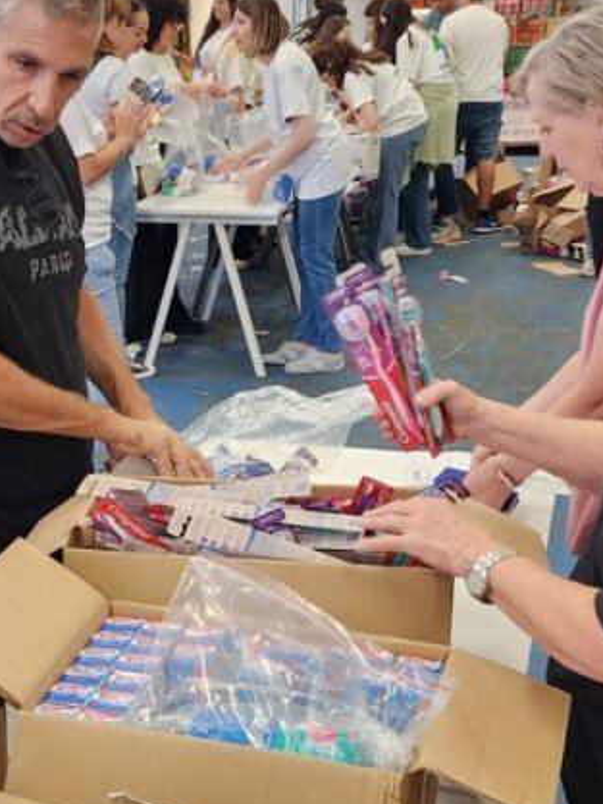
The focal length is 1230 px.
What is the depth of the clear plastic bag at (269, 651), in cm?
131.0
